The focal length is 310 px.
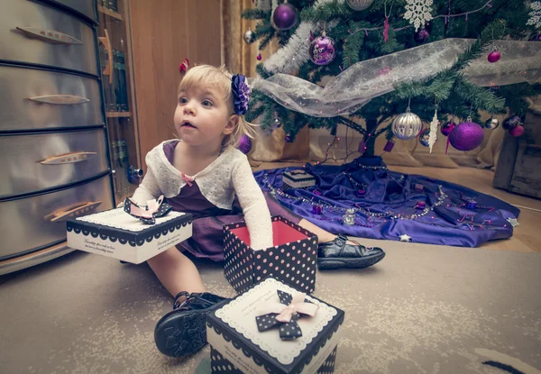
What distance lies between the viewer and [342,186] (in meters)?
1.61

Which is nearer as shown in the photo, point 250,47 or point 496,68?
point 496,68

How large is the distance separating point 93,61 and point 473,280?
1.35 metres

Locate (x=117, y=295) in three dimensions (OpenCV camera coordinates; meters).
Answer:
(-0.40, 0.28, 0.81)

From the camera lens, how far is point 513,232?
1271 millimetres

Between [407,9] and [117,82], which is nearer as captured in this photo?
[407,9]

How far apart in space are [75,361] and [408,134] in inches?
47.6

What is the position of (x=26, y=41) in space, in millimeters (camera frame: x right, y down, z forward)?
(-618, -368, 778)

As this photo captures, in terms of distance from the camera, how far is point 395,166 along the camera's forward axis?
245 centimetres

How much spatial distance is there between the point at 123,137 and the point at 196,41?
870mm

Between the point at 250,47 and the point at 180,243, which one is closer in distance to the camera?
the point at 180,243

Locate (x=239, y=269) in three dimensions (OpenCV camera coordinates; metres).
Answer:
(-0.08, 0.21, 0.79)

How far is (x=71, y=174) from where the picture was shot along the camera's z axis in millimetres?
930

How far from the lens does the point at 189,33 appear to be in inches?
77.5

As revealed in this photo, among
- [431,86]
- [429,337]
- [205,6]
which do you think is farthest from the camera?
[205,6]

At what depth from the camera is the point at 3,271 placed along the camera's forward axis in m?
0.82

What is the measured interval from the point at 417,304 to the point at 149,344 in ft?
2.14

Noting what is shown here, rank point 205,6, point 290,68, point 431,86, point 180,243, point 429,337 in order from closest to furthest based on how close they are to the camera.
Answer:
point 429,337 → point 180,243 → point 431,86 → point 290,68 → point 205,6

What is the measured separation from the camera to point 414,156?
251 cm

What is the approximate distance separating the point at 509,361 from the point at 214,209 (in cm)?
80

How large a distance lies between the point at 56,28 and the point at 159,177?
1.57ft

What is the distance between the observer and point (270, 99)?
1.50m

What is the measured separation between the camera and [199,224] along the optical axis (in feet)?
3.01
